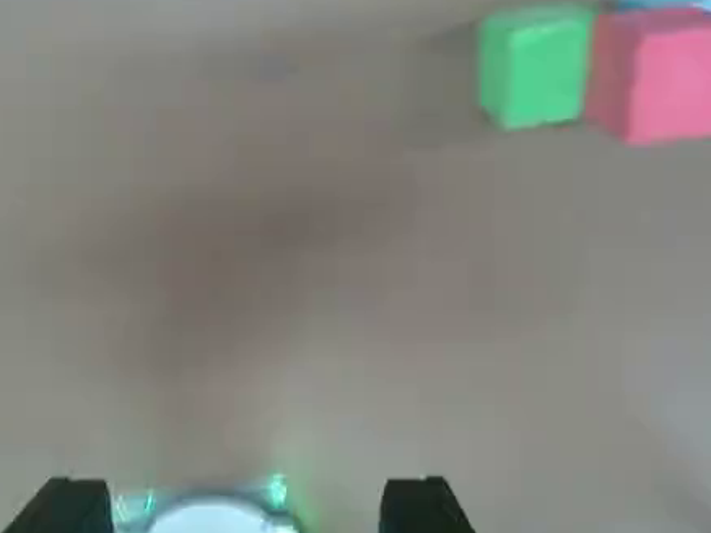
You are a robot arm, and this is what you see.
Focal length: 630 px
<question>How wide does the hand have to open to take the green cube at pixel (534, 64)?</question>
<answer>I'd say 7.2 cm.</answer>
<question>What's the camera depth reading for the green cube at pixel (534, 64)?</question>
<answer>38.9 cm.</answer>
